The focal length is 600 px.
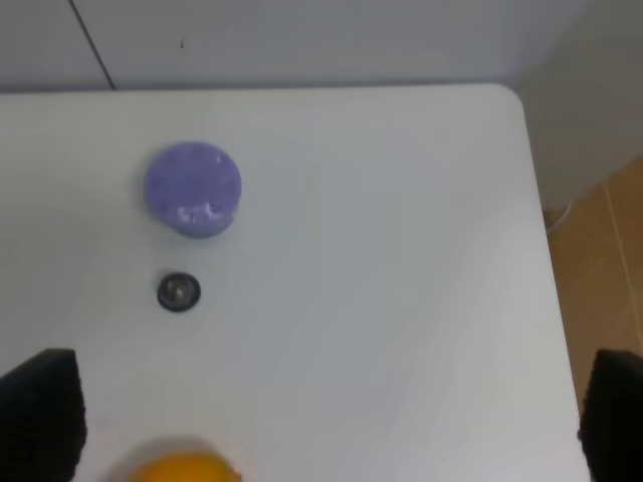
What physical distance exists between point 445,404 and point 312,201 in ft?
0.686

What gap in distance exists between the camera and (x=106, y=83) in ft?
1.853

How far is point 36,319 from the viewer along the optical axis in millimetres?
497

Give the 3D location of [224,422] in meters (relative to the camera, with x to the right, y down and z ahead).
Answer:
(-0.075, 0.141, 0.484)

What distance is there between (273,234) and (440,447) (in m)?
0.226

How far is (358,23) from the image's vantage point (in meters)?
0.492

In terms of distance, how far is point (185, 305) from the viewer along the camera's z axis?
502 mm

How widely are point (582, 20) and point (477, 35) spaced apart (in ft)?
0.276

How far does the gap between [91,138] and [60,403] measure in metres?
0.492

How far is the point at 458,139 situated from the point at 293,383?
0.278 metres

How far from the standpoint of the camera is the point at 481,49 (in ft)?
1.780

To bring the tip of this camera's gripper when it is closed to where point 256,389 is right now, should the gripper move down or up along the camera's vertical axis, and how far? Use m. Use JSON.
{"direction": "down", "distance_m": 0.087}

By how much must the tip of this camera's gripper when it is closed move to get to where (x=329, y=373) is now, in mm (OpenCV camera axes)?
(4, 76, 382)

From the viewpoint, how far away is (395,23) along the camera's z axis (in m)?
0.495

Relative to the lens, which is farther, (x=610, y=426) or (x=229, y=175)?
(x=229, y=175)

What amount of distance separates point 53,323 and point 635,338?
120.9 cm

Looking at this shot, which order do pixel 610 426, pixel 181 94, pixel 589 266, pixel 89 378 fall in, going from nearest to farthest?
1. pixel 610 426
2. pixel 89 378
3. pixel 181 94
4. pixel 589 266

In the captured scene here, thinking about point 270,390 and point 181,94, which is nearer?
point 270,390

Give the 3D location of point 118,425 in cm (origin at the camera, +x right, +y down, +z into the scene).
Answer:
(-15.7, 14.1, 47.7)

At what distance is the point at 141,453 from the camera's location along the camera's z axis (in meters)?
0.472

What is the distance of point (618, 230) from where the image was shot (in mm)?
1383

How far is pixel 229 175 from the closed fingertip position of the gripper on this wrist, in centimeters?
38.5

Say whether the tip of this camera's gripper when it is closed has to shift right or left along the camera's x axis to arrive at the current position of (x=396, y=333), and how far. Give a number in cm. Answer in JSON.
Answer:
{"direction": "right", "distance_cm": 6.1}

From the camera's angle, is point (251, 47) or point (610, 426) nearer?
point (610, 426)

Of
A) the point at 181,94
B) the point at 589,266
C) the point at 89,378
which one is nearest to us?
the point at 89,378

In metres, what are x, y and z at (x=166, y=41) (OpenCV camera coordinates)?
(-0.126, -0.167, 0.502)

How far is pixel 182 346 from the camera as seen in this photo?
49.9cm
